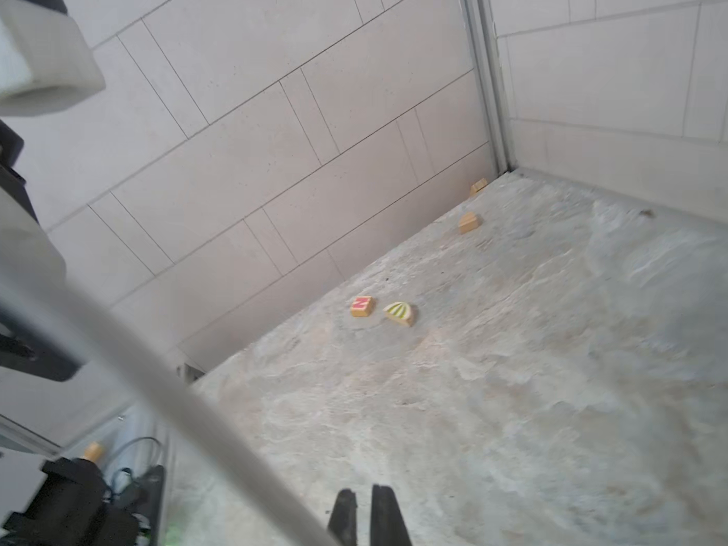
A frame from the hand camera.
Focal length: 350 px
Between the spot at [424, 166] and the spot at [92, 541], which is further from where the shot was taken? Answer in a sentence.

That would be the spot at [424, 166].

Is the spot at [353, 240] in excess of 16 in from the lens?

Yes.

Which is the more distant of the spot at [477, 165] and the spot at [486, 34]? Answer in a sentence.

The more distant is the spot at [477, 165].

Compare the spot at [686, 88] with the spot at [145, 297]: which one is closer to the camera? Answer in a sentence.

The spot at [686, 88] is closest.

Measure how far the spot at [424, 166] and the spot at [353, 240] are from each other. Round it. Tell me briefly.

Roughly 7 in.

